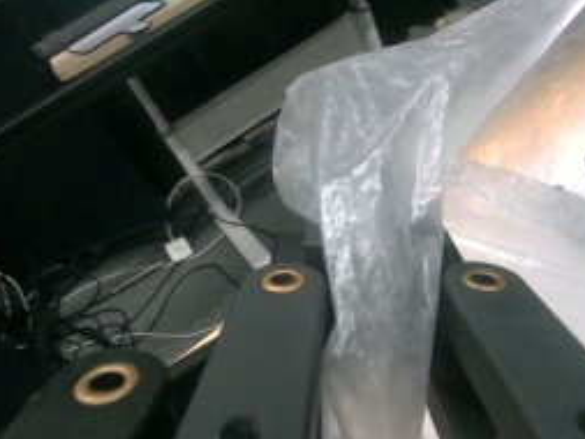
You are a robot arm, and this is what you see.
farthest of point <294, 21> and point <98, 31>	point <294, 21>
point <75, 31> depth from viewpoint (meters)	1.18
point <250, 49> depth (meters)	1.57
